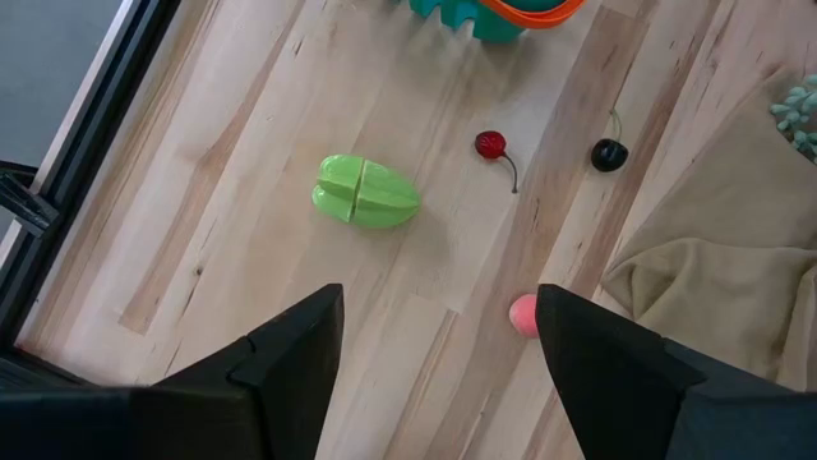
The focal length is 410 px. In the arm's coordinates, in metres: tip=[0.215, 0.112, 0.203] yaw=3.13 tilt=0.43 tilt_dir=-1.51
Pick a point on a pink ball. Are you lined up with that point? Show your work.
Pink ball: pixel (524, 308)
Where the gripper would land: (434, 280)
Error right in the picture ≈ 0.067 m
Error up in the picture ≈ -0.020 m
Picture right, in the arm's axes = (cos(yaw), sin(yaw)) = (cos(3.13), sin(3.13)) = (-1.000, 0.012)
Picture up, in the arm's axes = (-sin(yaw), cos(yaw)) = (-0.012, -1.000)
Move = error right * picture right + error up * picture up = 0.067 * (-1.000, 0.012) + (-0.020) * (-0.012, -1.000) = (-0.067, 0.021) m
New position = tip + move = (0.215, 0.112) + (-0.067, 0.021) = (0.148, 0.133) m
Distance to move = sqrt((-0.067)^2 + 0.021^2) = 0.070 m
Lined up (within 0.02 m)? 0.070 >= 0.02, so no
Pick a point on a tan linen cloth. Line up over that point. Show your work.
Tan linen cloth: pixel (710, 275)
Where the gripper would land: (434, 280)
Error right in the picture ≈ 0.208 m
Error up in the picture ≈ 0.003 m
Picture right, in the arm's axes = (cos(yaw), sin(yaw)) = (cos(3.13), sin(3.13)) = (-1.000, 0.012)
Picture up, in the arm's axes = (-sin(yaw), cos(yaw)) = (-0.012, -1.000)
Move = error right * picture right + error up * picture up = 0.208 * (-1.000, 0.012) + 0.003 * (-0.012, -1.000) = (-0.208, -0.001) m
New position = tip + move = (0.215, 0.112) + (-0.208, -0.001) = (0.007, 0.111) m
Distance to move = sqrt((-0.208)^2 + (-0.001)^2) = 0.208 m
Already lined up (within 0.02 m)? 0.208 >= 0.02, so no
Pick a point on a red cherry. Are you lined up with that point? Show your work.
Red cherry: pixel (489, 145)
Where the gripper would land: (434, 280)
Error right in the picture ≈ 0.043 m
Error up in the picture ≈ 0.104 m
Picture right, in the arm's axes = (cos(yaw), sin(yaw)) = (cos(3.13), sin(3.13)) = (-1.000, 0.012)
Picture up, in the arm's axes = (-sin(yaw), cos(yaw)) = (-0.012, -1.000)
Move = error right * picture right + error up * picture up = 0.043 * (-1.000, 0.012) + 0.104 * (-0.012, -1.000) = (-0.044, -0.103) m
New position = tip + move = (0.215, 0.112) + (-0.044, -0.103) = (0.171, 0.009) m
Distance to move = sqrt((-0.044)^2 + (-0.103)^2) = 0.112 m
Lined up (within 0.02 m)? 0.112 >= 0.02, so no
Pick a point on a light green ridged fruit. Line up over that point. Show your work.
Light green ridged fruit: pixel (364, 193)
Where the gripper would land: (434, 280)
Error right in the picture ≈ -0.049 m
Error up in the picture ≈ 0.061 m
Picture right, in the arm's axes = (cos(yaw), sin(yaw)) = (cos(3.13), sin(3.13)) = (-1.000, 0.012)
Picture up, in the arm's axes = (-sin(yaw), cos(yaw)) = (-0.012, -1.000)
Move = error right * picture right + error up * picture up = -0.049 * (-1.000, 0.012) + 0.061 * (-0.012, -1.000) = (0.048, -0.062) m
New position = tip + move = (0.215, 0.112) + (0.048, -0.062) = (0.263, 0.050) m
Distance to move = sqrt(0.048^2 + (-0.062)^2) = 0.078 m
Already lined up (within 0.02 m)? 0.078 >= 0.02, so no
